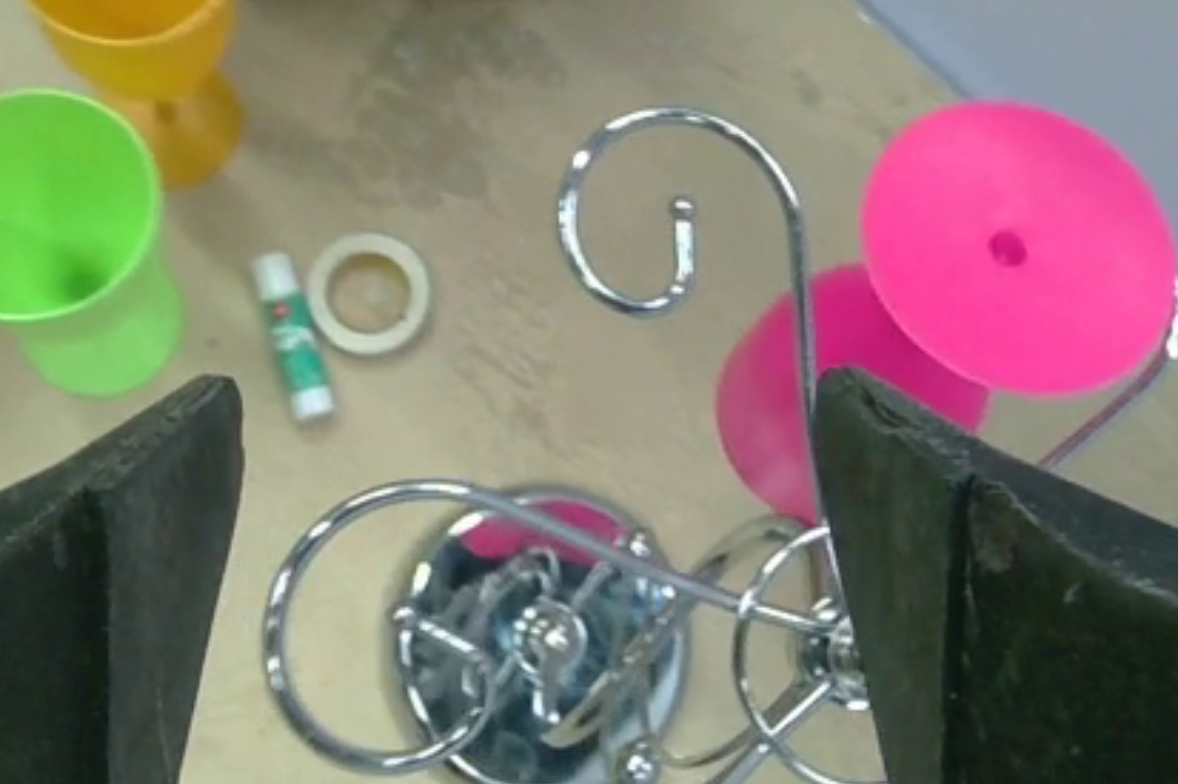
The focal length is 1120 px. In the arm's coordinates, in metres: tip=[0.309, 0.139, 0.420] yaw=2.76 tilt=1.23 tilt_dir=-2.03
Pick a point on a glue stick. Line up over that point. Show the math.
Glue stick: at (275, 275)
Spot straight below the gripper: (343, 578)
Offset right in the image ≈ -0.041 m
Offset up in the image ≈ 0.141 m
Image right, in the arm's axes = (cos(yaw), sin(yaw)) = (cos(2.76), sin(2.76)) = (-0.928, 0.372)
Image up, in the arm's axes = (-sin(yaw), cos(yaw)) = (-0.372, -0.928)
Move = offset right × image right + offset up × image up = -0.041 × (-0.928, 0.372) + 0.141 × (-0.372, -0.928) = (-0.014, -0.146) m
Goal = tip + move = (0.309, 0.139) + (-0.014, -0.146) = (0.295, -0.007) m
Distance to move = √((-0.014)² + (-0.146)²) = 0.147 m
Lined up to begin with (within 0.02 m)? 0.147 ≥ 0.02, so no
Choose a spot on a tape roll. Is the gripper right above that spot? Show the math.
Tape roll: at (357, 246)
Spot straight below the gripper: (343, 578)
Offset right in the image ≈ -0.001 m
Offset up in the image ≈ 0.161 m
Image right, in the arm's axes = (cos(yaw), sin(yaw)) = (cos(2.76), sin(2.76)) = (-0.928, 0.372)
Image up, in the arm's axes = (-sin(yaw), cos(yaw)) = (-0.372, -0.928)
Move = offset right × image right + offset up × image up = -0.001 × (-0.928, 0.372) + 0.161 × (-0.372, -0.928) = (-0.059, -0.150) m
Goal = tip + move = (0.309, 0.139) + (-0.059, -0.150) = (0.250, -0.011) m
Distance to move = √((-0.059)² + (-0.150)²) = 0.161 m
Lined up (within 0.02 m)? 0.161 ≥ 0.02, so no
